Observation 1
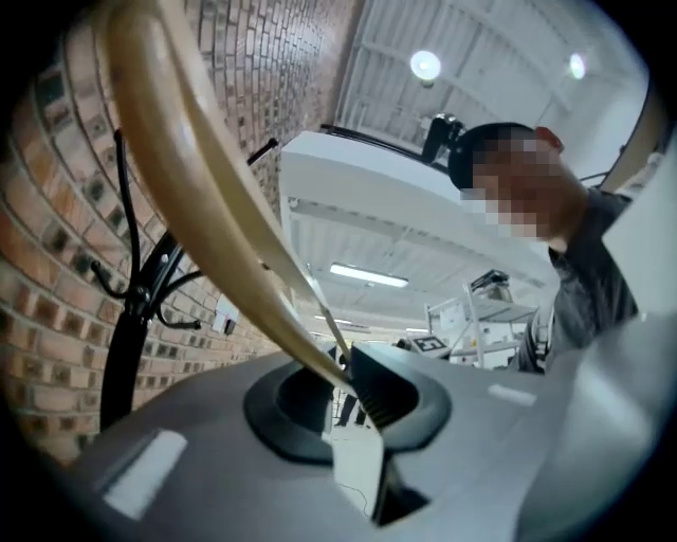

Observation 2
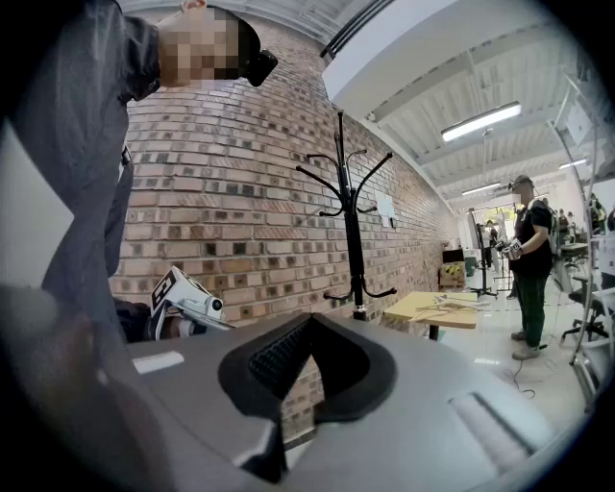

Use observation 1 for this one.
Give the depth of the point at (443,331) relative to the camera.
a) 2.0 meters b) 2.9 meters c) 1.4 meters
c
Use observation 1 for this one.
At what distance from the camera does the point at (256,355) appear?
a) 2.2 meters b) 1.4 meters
b
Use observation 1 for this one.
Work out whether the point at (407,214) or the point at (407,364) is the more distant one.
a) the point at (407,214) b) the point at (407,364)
a
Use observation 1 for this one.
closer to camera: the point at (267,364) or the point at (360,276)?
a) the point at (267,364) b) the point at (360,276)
a
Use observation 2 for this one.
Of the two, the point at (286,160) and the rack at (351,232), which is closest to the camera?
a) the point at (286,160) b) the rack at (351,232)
b
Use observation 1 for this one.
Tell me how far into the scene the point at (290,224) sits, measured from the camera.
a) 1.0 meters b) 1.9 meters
b
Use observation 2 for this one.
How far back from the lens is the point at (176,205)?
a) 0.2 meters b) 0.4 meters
b
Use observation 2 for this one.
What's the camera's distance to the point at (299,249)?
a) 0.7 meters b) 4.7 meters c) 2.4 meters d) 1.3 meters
a
